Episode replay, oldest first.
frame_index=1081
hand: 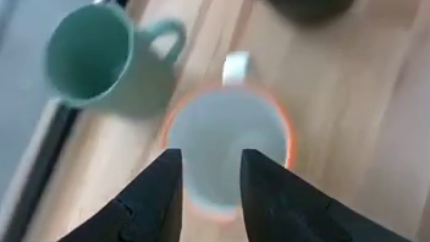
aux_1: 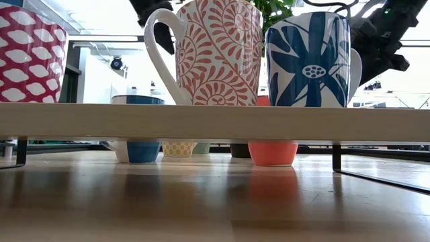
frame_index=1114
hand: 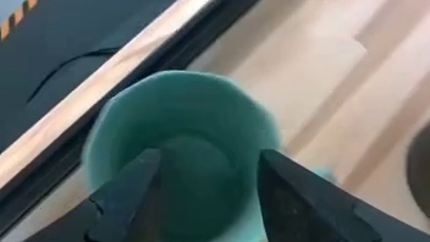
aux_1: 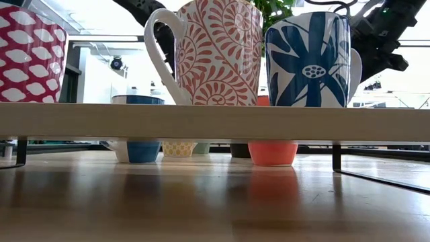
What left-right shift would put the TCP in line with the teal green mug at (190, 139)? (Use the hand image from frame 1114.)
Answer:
left by 0.4 cm
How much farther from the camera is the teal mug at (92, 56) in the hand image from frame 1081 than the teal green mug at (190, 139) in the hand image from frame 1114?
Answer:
9.7 cm
